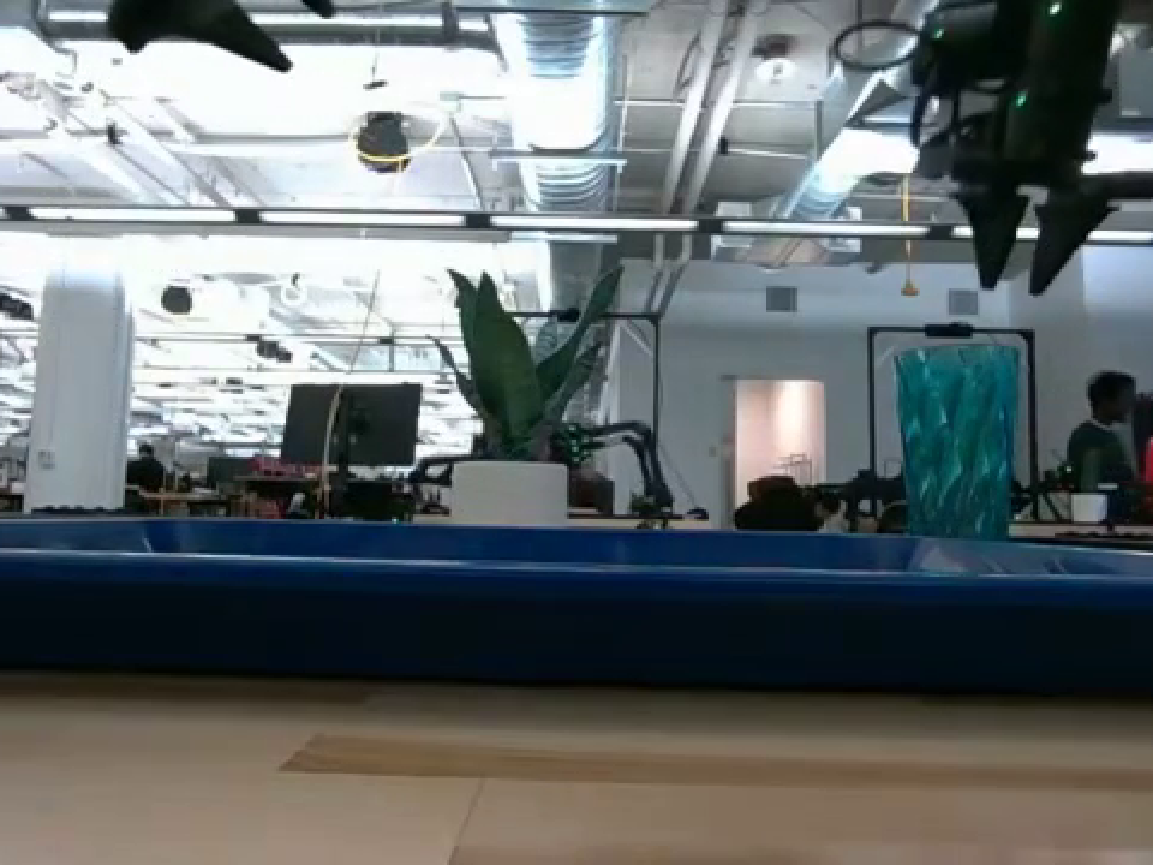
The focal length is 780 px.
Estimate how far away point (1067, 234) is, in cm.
59.0
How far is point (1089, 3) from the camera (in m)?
0.532
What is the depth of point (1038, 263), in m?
0.610
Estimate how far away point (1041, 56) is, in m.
0.550
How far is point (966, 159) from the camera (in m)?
0.533
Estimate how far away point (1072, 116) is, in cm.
54.8
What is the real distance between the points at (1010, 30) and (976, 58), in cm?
2.8
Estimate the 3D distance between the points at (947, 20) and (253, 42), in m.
0.510
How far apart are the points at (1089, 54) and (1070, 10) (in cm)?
3.2
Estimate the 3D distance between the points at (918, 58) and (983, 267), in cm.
17.9
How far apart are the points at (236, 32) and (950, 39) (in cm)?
51.7
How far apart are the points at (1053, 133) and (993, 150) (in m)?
0.054
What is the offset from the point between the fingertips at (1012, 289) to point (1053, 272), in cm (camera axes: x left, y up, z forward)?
-2.6, 1.1, -0.8
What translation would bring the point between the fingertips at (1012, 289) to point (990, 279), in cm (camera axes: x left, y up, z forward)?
2.5, 0.4, -1.6
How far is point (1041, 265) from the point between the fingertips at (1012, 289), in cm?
3.1
